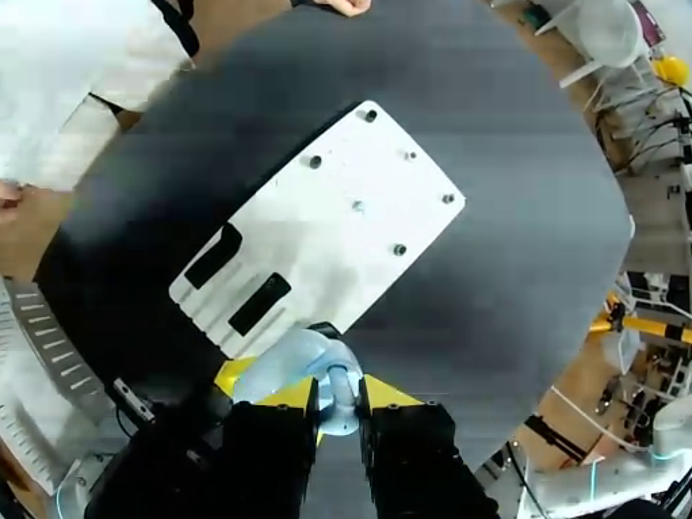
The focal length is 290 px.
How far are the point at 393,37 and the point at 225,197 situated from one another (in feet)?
0.983

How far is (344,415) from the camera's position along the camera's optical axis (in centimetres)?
9.3

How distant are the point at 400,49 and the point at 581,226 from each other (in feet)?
1.252

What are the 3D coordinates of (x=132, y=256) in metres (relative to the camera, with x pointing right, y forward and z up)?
(-0.233, 0.250, 0.007)

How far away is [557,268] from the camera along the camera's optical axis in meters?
0.335

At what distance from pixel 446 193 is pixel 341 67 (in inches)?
7.61

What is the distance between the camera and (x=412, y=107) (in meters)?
0.298

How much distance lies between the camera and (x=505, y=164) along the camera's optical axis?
31.9 centimetres

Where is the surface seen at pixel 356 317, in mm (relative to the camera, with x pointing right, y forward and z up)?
(11, 282, -58)

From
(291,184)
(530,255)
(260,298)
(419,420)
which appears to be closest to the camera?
(419,420)

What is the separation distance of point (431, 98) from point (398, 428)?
35.0 cm

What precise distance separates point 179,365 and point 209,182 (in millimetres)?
197

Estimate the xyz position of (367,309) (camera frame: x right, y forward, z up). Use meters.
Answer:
(0.022, 0.289, -0.051)

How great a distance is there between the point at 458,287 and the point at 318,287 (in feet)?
0.512

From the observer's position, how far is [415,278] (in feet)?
0.975

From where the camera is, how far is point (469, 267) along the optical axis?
30.8 centimetres

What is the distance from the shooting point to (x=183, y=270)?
0.854 ft

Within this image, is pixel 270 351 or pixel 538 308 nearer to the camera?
pixel 270 351

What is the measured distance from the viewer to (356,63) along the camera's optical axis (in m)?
0.288

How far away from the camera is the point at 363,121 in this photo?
282 millimetres

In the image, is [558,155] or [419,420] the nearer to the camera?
[419,420]

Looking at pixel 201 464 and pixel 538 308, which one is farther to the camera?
pixel 538 308

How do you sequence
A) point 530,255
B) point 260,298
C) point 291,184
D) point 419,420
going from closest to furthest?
point 419,420 → point 260,298 → point 291,184 → point 530,255
